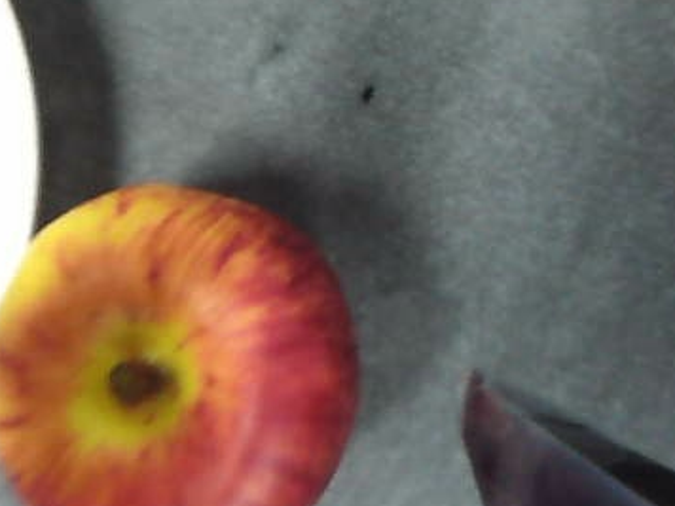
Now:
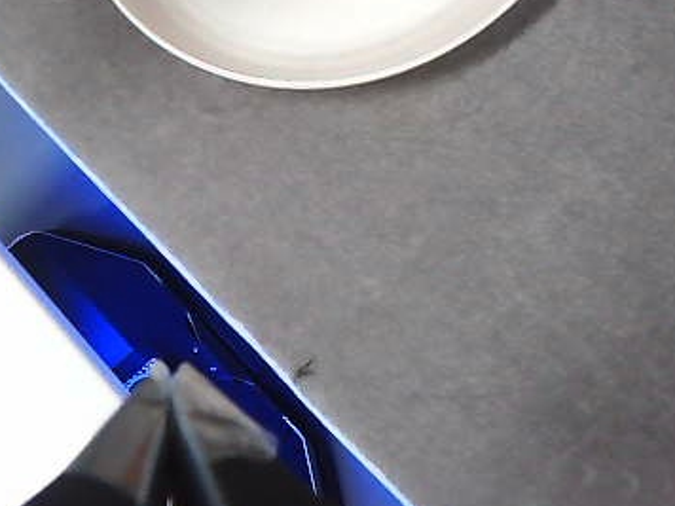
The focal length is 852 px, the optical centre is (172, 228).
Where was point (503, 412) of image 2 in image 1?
out of view
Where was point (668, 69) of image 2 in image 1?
hidden
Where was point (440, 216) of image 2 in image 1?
out of view
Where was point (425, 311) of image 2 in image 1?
out of view
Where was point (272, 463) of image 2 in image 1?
on the gripper
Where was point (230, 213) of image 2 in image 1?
out of view
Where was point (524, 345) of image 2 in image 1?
out of view
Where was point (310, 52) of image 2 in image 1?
out of view
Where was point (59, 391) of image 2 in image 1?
out of view
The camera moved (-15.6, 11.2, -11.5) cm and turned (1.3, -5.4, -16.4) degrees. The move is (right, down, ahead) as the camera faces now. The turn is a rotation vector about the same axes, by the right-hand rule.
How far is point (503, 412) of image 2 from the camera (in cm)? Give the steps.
Match in image 1: out of view, so can't triangulate
Estimated depth ≈ 30.7 cm
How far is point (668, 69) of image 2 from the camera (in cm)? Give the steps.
Match in image 1: hidden, so can't triangulate
Estimated depth ≈ 31.4 cm
